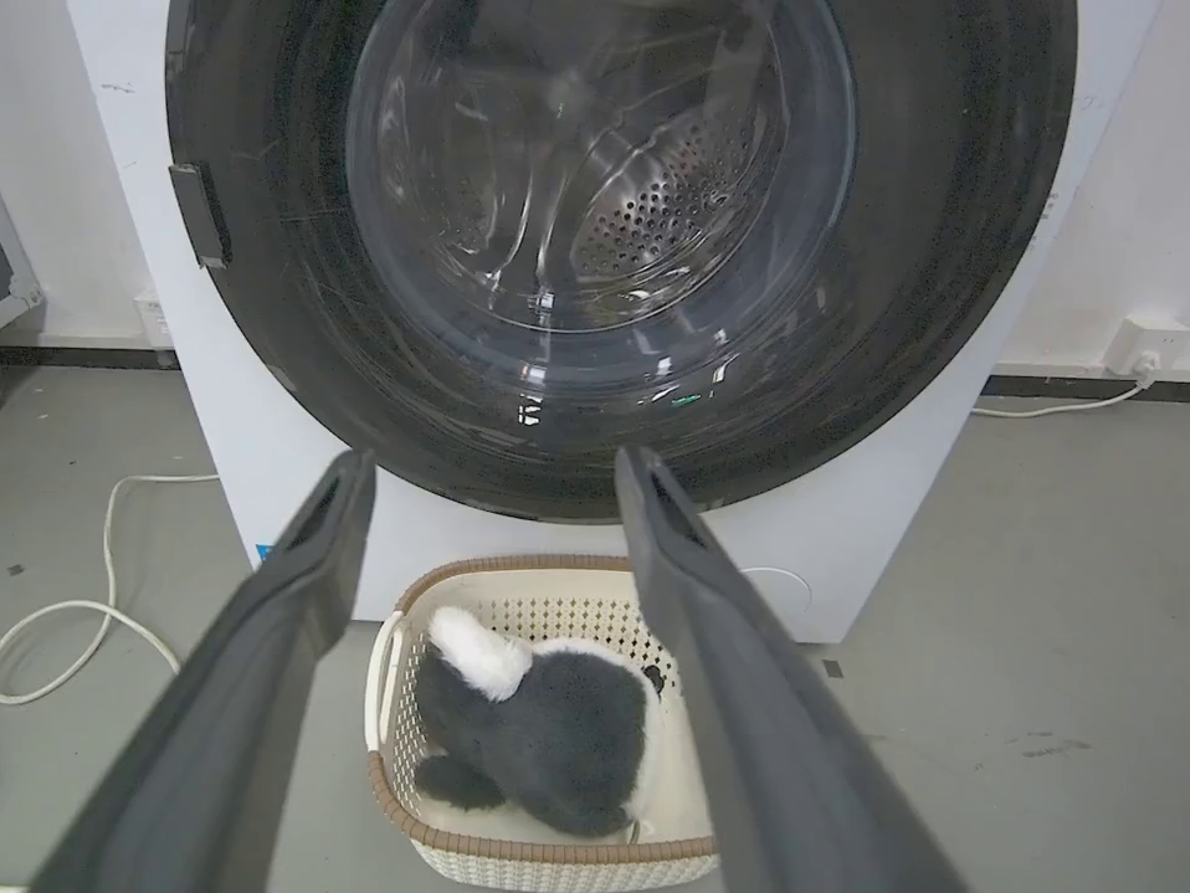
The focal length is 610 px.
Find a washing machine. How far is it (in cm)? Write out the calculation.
Position in the image: (552, 230)
Opposite edges: (167, 320), (1012, 320)
Apparent span = 1012 − 167 = 845 px
True span ≈ 59.4 cm
Distance from the camera = focal length × true span / apparent span = 610 × 59.4 / 845 = 42.9 cm
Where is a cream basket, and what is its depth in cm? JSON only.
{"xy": [542, 596], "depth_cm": 56.8}
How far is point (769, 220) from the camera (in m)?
0.40
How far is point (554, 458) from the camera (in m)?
0.45
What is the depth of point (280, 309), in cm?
40.2
